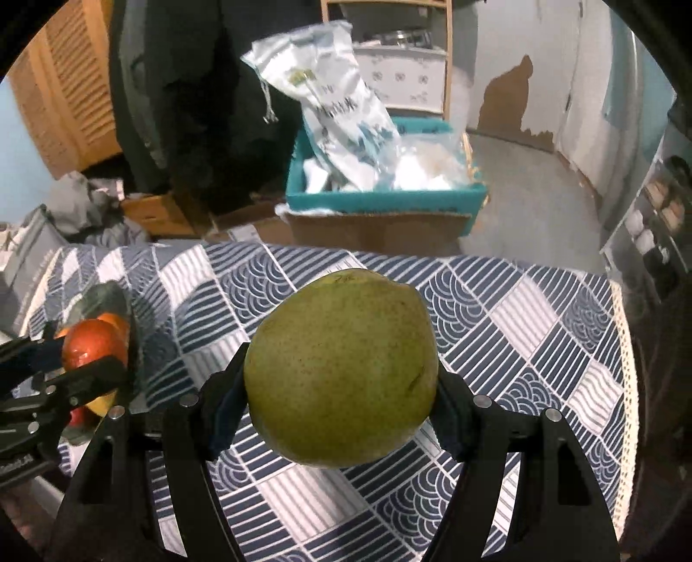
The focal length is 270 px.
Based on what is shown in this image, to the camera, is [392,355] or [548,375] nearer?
[392,355]

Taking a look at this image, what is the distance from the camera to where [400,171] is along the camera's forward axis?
1.413 feet

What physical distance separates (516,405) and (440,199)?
1.081ft

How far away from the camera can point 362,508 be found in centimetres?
17.0

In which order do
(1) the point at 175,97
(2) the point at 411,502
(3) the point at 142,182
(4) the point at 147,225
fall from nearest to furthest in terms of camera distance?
(2) the point at 411,502 < (1) the point at 175,97 < (3) the point at 142,182 < (4) the point at 147,225

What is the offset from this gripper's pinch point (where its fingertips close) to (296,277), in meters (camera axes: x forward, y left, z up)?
(0.163, 0.042, 0.039)

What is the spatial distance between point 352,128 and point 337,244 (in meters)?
0.218

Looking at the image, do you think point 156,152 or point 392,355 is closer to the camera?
point 392,355

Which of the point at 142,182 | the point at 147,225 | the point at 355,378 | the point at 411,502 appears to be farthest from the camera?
the point at 147,225

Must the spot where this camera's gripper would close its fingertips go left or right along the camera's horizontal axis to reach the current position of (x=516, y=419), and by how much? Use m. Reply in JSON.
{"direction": "right", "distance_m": 0.060}

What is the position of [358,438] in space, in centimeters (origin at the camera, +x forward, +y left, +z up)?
(7.3, -0.7, -5.0)

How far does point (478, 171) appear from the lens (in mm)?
369

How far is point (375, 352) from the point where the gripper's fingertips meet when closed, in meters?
0.056

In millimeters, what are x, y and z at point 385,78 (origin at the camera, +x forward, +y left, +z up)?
(479, -116, 464)

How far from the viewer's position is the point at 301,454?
7.7cm

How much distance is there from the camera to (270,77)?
0.331m

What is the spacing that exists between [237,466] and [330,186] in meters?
0.466

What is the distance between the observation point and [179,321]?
0.265m

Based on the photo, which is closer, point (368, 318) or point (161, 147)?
point (368, 318)

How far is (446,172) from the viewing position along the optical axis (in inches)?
16.29

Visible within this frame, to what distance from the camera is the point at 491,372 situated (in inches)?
8.92

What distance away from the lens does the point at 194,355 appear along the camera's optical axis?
24.4 cm

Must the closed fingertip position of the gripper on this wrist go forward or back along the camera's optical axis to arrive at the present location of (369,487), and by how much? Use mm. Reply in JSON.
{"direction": "forward", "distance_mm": 53}

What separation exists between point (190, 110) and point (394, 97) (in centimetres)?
45.6

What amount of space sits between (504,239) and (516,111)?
94.7 centimetres

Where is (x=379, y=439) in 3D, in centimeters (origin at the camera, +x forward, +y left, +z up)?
(7.5, -1.5, -5.2)

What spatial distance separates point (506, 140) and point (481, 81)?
404 millimetres
